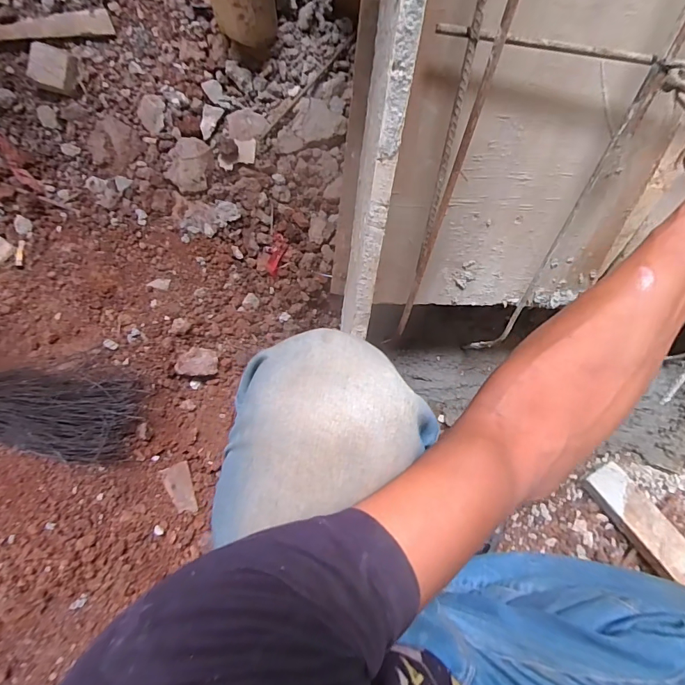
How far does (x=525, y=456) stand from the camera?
0.283 meters

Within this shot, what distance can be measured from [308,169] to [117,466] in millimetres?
517

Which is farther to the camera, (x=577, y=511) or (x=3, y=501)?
(x=577, y=511)

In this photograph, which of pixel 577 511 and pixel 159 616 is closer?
pixel 159 616

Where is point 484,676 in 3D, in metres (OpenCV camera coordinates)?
(0.128, 0.301, 0.362)

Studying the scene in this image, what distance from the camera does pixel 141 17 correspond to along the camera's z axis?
589 millimetres

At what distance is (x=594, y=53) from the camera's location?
39.0cm

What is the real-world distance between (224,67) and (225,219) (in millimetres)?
217

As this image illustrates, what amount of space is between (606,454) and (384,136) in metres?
0.807

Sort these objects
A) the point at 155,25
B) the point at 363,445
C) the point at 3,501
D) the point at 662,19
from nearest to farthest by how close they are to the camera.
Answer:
the point at 363,445 < the point at 662,19 < the point at 3,501 < the point at 155,25

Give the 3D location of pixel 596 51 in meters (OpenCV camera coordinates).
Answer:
(0.246, -0.281, 0.388)

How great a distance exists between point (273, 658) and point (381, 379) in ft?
0.477

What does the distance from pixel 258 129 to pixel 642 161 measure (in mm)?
525

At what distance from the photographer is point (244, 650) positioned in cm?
17.0

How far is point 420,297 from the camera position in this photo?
582mm

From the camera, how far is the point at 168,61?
60.0 cm

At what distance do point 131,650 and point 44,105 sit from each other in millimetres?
730

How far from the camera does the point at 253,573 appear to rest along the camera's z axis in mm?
200

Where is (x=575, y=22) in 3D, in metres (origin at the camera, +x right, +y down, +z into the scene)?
(0.227, -0.312, 0.391)

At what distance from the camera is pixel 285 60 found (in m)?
0.614

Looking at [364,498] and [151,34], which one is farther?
[151,34]

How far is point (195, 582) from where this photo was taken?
19.4cm

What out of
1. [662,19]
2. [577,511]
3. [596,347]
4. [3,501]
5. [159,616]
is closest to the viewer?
[159,616]
